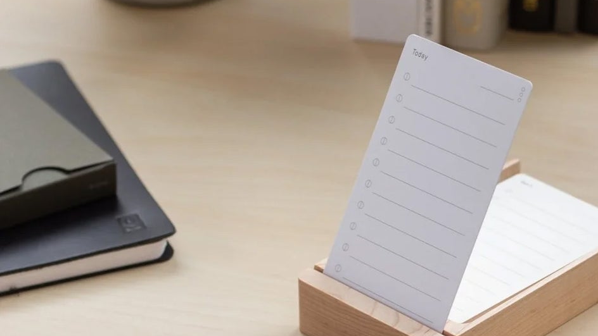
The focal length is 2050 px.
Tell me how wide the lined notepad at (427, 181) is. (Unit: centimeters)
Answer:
Roughly 6.2 cm.
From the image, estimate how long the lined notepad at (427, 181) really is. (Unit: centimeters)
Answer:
Roughly 12.0 cm.
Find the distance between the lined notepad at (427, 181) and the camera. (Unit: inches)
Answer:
37.7 in from the camera.
